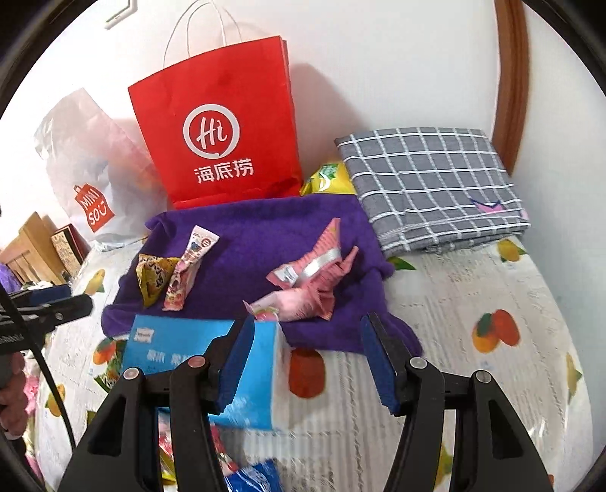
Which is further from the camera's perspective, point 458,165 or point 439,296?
point 458,165

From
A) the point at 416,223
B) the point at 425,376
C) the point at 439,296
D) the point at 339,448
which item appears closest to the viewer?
the point at 425,376

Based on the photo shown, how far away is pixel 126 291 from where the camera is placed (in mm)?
242

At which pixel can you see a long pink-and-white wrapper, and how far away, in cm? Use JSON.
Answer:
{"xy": [188, 271], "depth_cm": 27.0}

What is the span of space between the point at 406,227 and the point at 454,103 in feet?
1.108

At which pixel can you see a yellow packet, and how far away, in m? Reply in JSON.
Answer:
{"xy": [328, 180], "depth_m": 0.344}

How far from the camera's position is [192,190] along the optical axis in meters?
0.334

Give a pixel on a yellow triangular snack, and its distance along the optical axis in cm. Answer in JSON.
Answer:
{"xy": [153, 278], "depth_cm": 24.6}

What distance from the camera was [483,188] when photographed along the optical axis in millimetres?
320

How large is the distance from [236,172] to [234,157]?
2.4cm

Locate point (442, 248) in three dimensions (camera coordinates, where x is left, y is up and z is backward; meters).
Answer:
(-0.180, 0.012, -0.274)

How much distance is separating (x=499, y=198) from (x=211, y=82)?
1.609 ft

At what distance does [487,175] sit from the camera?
1.070ft

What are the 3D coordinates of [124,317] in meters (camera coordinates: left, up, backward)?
(0.224, -0.073, -0.212)

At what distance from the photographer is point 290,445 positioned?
0.151 metres

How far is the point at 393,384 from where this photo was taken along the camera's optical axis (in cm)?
6.6

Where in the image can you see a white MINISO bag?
(87,178)

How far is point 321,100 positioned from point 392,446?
1.610 ft

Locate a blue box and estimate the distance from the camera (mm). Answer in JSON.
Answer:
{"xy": [181, 338], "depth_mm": 167}

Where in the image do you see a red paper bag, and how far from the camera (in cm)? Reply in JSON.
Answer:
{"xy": [220, 140], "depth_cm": 27.4}

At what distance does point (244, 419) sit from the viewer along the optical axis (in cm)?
12.6

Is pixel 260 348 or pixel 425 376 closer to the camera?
pixel 425 376

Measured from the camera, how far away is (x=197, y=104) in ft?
0.757
